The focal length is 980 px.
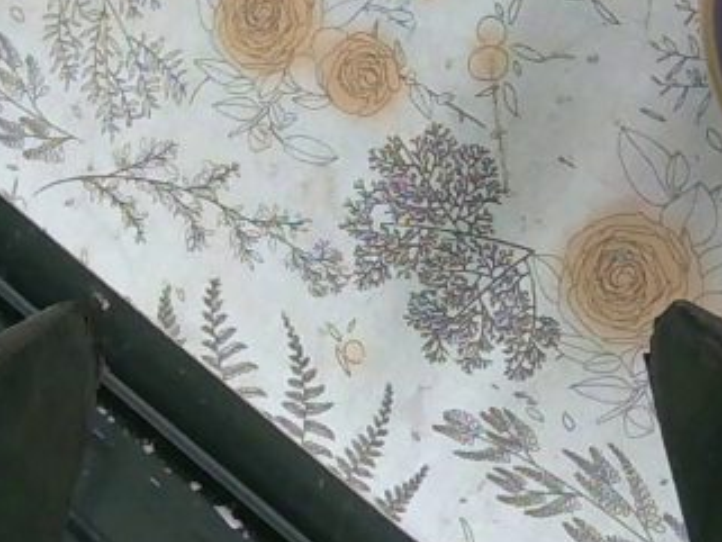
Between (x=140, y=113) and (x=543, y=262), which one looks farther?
(x=140, y=113)

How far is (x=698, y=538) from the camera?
130 mm

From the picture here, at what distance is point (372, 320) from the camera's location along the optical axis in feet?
1.041

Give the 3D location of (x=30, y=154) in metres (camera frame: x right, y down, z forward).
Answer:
(-0.125, -0.045, 0.366)

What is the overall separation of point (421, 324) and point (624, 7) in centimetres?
11.5

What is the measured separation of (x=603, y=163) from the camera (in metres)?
0.285

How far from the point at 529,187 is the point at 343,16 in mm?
84

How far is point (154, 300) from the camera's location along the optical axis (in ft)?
1.143

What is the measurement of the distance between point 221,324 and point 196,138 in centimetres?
6.5

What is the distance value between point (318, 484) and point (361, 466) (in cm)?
2.3

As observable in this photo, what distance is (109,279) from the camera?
0.355 m

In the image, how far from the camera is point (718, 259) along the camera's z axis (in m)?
0.275

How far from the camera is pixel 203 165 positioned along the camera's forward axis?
0.337 metres

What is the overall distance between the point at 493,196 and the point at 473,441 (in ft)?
0.251

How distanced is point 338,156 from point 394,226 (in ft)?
0.098

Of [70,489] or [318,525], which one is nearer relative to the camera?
[70,489]

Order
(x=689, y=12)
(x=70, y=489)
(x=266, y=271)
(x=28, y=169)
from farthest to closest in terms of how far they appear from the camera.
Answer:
(x=28, y=169)
(x=266, y=271)
(x=689, y=12)
(x=70, y=489)

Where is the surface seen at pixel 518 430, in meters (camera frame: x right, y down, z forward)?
(0.048, 0.048, 0.301)

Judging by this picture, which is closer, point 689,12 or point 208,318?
point 689,12

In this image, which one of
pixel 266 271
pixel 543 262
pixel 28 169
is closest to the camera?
pixel 543 262

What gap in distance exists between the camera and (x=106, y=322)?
1.202ft

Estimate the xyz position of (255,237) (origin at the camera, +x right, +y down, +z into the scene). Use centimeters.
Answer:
(-3.6, -1.2, 33.2)

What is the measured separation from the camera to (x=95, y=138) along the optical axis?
35.4cm
